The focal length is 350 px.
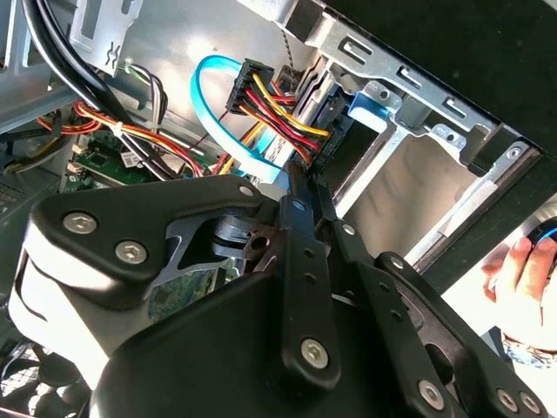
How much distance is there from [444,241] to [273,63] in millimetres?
199

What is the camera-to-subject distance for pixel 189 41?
0.278 metres

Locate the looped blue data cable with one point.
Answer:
(197,90)

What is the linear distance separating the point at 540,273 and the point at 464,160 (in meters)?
0.245

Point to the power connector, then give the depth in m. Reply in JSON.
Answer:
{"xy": [246, 85], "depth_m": 0.150}

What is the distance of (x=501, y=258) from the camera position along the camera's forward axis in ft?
1.197

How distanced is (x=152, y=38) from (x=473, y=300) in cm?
43.9

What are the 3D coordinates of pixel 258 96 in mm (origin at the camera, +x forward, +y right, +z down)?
(152, -8, -49)

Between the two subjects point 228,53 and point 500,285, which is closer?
point 228,53

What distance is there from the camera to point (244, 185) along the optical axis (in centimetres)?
11.7

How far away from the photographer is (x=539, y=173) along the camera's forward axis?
138 millimetres

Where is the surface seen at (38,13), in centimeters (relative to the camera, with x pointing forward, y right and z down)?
(15.6, -10.9, -8.8)

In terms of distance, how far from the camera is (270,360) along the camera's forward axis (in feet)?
0.218

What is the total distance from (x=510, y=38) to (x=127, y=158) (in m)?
0.272

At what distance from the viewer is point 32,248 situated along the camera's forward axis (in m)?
0.070

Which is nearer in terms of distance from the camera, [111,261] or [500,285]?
[111,261]

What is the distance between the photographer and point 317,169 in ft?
0.531

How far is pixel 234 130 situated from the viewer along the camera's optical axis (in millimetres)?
315

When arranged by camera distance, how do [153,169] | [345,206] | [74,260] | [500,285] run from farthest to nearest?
[500,285]
[153,169]
[345,206]
[74,260]
